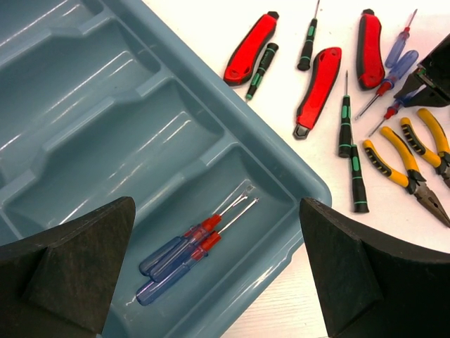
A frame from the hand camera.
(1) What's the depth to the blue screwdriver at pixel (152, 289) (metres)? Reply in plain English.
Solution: From where the picture was taken, the blue screwdriver at pixel (152, 289) is about 0.314 metres away.
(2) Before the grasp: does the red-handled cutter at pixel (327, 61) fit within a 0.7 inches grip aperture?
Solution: no
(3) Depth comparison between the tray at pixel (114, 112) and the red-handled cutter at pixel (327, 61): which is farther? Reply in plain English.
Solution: Of the tray at pixel (114, 112) and the red-handled cutter at pixel (327, 61), the camera is farther from the red-handled cutter.
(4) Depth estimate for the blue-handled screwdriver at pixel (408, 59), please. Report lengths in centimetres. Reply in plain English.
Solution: The range from the camera to the blue-handled screwdriver at pixel (408, 59) is 42.9 centimetres.
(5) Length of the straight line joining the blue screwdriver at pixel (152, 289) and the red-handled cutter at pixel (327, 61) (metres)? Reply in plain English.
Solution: The straight-line distance between the blue screwdriver at pixel (152, 289) and the red-handled cutter at pixel (327, 61) is 0.394 metres.
